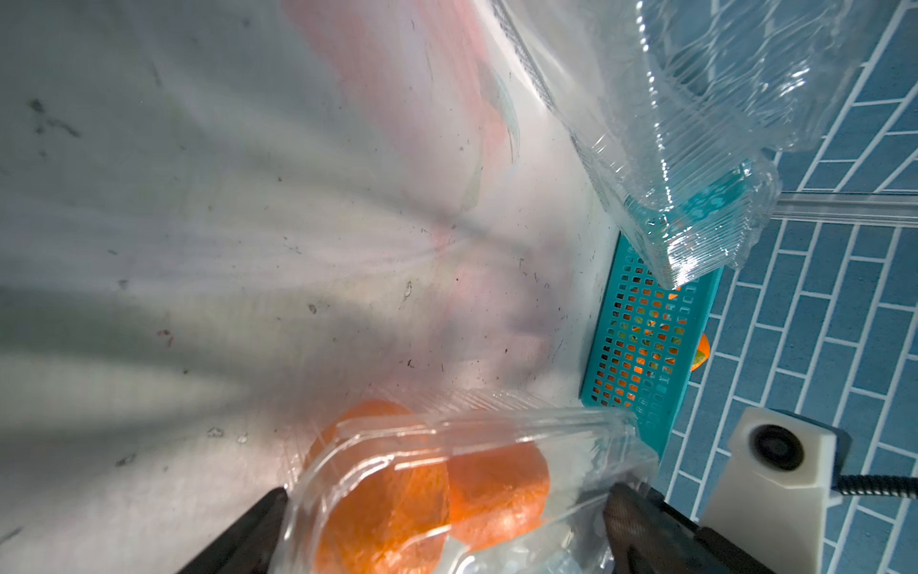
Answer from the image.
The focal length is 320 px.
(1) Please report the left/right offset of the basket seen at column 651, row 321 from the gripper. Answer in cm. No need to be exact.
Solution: right 23 centimetres
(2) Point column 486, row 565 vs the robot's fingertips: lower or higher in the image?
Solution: lower
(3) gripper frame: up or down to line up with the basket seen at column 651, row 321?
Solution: down
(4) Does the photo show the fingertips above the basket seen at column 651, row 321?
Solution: no
